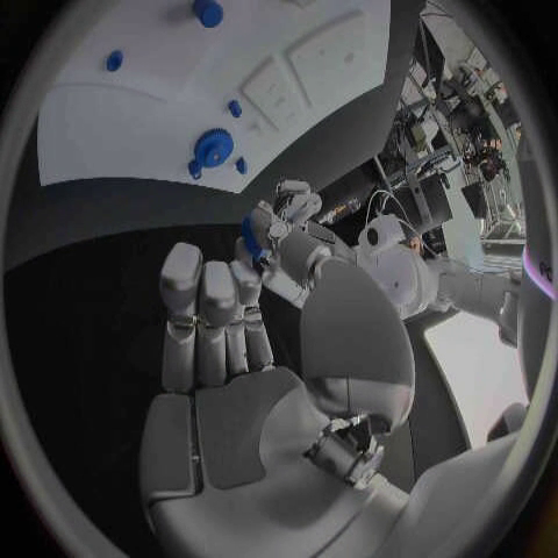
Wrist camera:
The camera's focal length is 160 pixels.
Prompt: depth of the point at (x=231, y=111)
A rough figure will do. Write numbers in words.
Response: One hundred forty-eight millimetres.

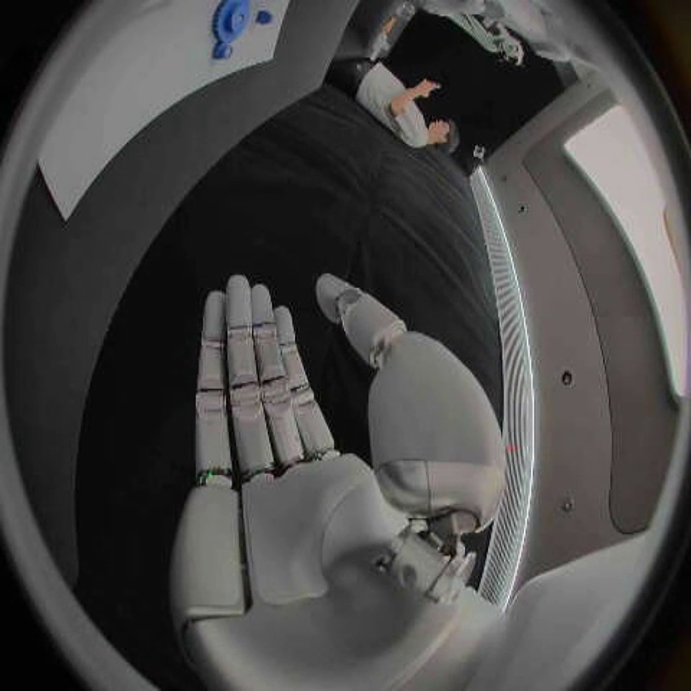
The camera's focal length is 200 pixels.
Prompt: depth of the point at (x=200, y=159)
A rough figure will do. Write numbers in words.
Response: Two hundred eleven millimetres.

